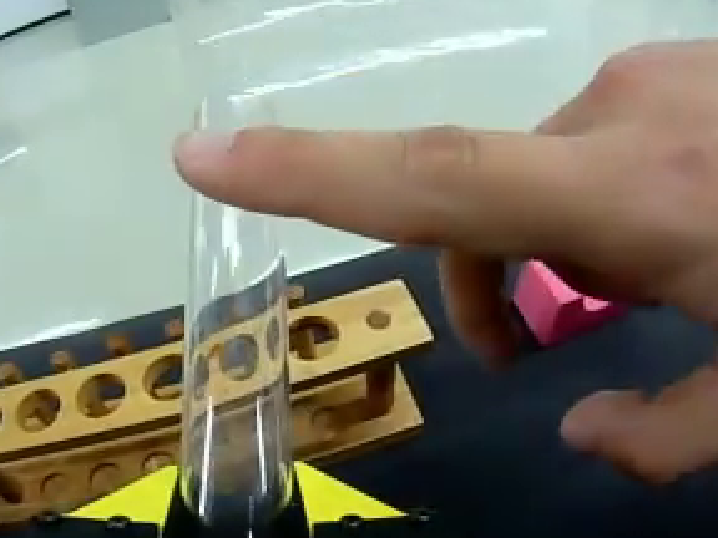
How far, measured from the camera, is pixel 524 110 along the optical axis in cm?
212.5

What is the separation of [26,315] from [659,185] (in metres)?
1.666

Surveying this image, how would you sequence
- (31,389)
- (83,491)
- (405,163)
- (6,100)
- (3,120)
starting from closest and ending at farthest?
(405,163)
(31,389)
(83,491)
(3,120)
(6,100)

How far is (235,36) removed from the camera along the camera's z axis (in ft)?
9.345

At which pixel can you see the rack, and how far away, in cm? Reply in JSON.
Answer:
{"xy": [163, 404], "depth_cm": 18.7}

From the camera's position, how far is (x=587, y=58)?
253.1 centimetres

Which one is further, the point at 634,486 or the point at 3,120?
the point at 3,120

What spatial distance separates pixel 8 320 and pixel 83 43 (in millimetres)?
2551

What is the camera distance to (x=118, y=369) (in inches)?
7.73

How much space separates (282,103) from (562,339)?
2106mm

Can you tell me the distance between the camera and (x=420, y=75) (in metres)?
2.364

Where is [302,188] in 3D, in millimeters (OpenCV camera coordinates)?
(-10, -15, 98)

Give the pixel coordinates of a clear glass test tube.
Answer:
(238, 352)

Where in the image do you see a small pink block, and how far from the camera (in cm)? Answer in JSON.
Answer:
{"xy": [559, 300], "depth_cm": 27.7}

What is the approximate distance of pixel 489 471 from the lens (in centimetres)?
24.7

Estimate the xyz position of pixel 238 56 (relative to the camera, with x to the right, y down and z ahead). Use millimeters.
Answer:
(-613, -1157, 2628)

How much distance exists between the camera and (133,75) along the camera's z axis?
258.0cm

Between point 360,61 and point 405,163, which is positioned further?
point 360,61

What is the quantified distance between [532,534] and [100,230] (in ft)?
5.705

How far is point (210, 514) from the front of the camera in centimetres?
8.4
